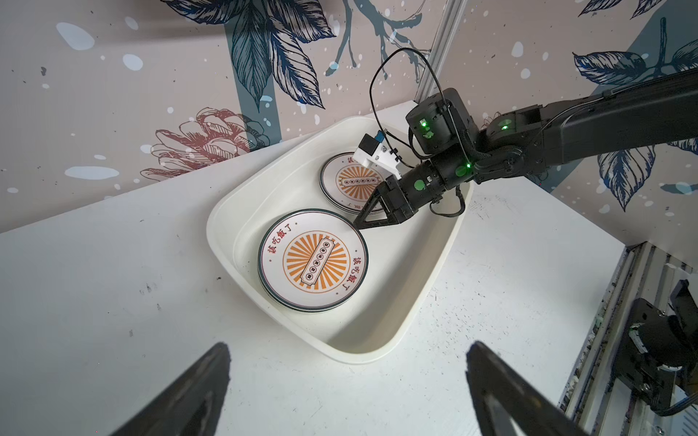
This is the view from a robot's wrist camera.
Operator: Looking down from my wrist, is the orange sunburst seen at (301, 247) off to my left?
Robot: Yep.
Operator: Estimate the camera's range to the orange sunburst seen at (301, 247). No need to be exact.
Robot: 431 mm.
